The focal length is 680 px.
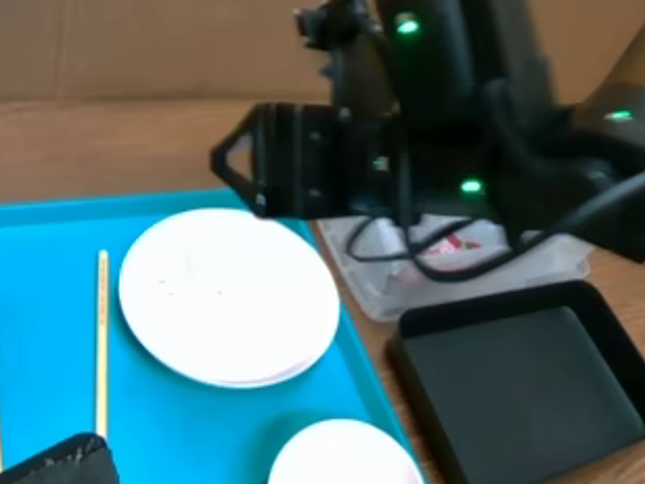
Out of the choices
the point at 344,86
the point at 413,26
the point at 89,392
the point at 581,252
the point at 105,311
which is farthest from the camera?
the point at 581,252

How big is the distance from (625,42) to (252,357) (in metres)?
0.78

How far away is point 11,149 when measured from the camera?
0.67 meters

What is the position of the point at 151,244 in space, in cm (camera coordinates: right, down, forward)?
(-14.3, 0.1, 62.0)

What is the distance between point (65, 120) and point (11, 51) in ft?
0.25

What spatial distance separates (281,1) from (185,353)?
37.6 centimetres

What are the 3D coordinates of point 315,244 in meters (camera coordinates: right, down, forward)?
(-0.005, 0.002, 0.685)

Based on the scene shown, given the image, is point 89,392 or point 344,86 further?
point 89,392

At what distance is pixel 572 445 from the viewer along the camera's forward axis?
2.067 ft

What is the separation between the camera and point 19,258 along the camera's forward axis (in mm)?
597

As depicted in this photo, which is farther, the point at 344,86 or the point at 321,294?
the point at 321,294

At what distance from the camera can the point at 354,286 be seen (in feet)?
2.20

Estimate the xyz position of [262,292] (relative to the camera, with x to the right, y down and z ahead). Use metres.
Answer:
(-0.051, 0.045, 0.638)

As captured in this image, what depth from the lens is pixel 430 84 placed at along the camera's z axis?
320mm

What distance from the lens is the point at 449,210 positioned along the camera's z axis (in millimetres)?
350

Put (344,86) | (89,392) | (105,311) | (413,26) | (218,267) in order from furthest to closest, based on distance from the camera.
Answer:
(218,267) > (105,311) > (89,392) > (344,86) > (413,26)

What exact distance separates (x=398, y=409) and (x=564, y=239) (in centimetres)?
24.5

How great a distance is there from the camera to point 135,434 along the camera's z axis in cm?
53.0

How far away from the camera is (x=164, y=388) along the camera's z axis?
22.01 inches

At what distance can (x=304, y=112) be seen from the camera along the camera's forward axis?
1.245 ft

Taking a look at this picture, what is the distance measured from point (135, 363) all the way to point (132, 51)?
0.32 metres

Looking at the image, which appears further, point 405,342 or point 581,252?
point 581,252

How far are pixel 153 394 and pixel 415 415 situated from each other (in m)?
0.22
